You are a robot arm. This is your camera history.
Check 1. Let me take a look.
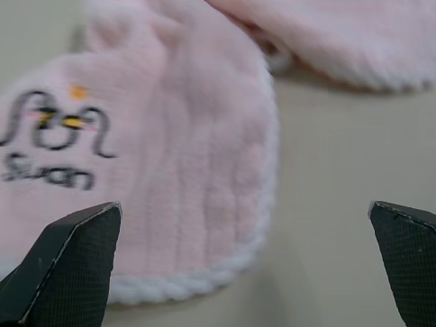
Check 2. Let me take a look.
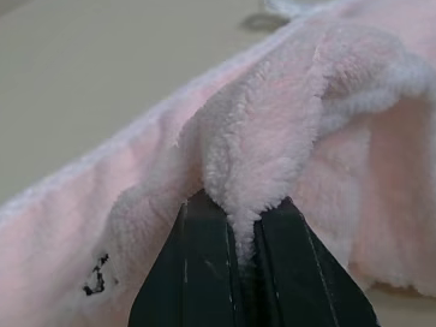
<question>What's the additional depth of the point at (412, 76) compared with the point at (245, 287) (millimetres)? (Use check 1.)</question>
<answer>54 millimeters.</answer>
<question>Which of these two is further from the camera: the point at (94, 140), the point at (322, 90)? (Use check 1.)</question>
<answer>The point at (322, 90).</answer>
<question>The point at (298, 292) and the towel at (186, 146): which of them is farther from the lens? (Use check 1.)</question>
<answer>The towel at (186, 146).</answer>
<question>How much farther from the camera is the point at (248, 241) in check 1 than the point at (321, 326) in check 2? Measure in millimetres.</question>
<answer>77 millimeters.</answer>
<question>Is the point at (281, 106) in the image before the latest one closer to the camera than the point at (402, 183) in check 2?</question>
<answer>No.</answer>
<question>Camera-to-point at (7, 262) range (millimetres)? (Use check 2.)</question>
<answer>197 millimeters.</answer>
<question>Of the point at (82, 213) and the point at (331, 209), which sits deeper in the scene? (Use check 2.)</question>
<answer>The point at (82, 213).</answer>
